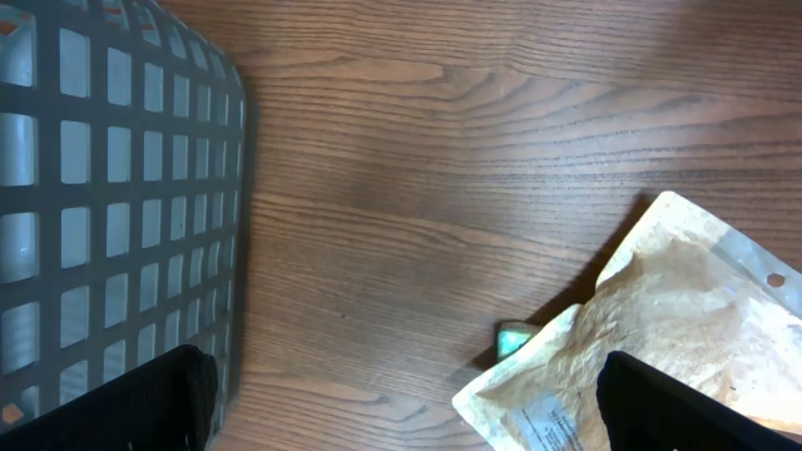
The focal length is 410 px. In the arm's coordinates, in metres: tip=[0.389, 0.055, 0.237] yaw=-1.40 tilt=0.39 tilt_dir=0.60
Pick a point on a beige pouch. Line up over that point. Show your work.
Beige pouch: pixel (686, 308)
Going straight down, the gripper lands at: (451, 239)
Offset right in the image ≈ 0.140 m
Offset up in the image ≈ -0.027 m
Image right, in the arm's axes = (cos(yaw), sin(yaw)) = (cos(-1.40), sin(-1.40)) = (0.170, -0.985)
Image up, in the arm's axes = (-sin(yaw), cos(yaw)) = (0.985, 0.170)
Move = offset right × image right + offset up × image up = 0.140 × (0.170, -0.985) + (-0.027) × (0.985, 0.170) = (-0.003, -0.142) m
Goal = tip + move = (0.389, 0.055) + (-0.003, -0.142) = (0.386, -0.087) m
Length of the move = √((-0.003)² + (-0.142)²) = 0.142 m
Lined up already (within 0.02 m)? 0.142 ≥ 0.02, so no
